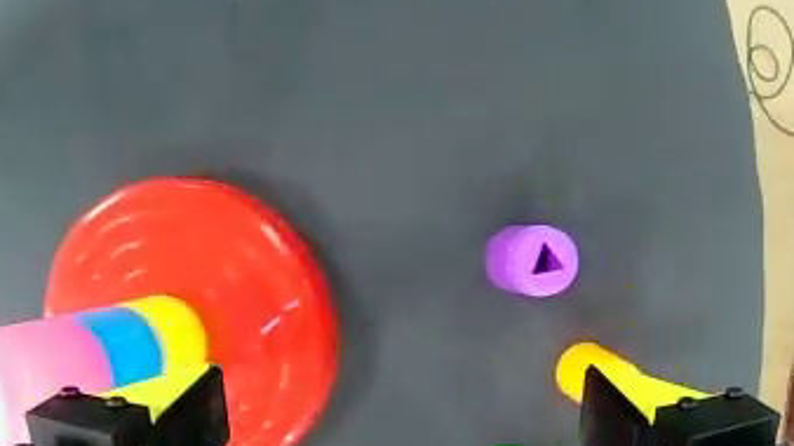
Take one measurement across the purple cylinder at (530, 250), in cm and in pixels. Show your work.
Physical size ≈ 3.0 cm
Endpoints: (530, 226), (530, 294)
Size in the image = 294 - 226 = 68 px
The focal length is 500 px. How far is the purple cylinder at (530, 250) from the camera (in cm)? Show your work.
Distance = focal length · physical size / size in the image = 500 · 3.0 / 68 = 22.1 cm
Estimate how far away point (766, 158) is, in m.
1.030
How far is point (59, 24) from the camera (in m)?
0.259
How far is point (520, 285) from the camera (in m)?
0.215
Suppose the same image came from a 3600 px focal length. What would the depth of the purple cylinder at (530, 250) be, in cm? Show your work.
Distance = focal length · physical size / size in the image = 3600 · 3.0 / 68 = 158.8 cm
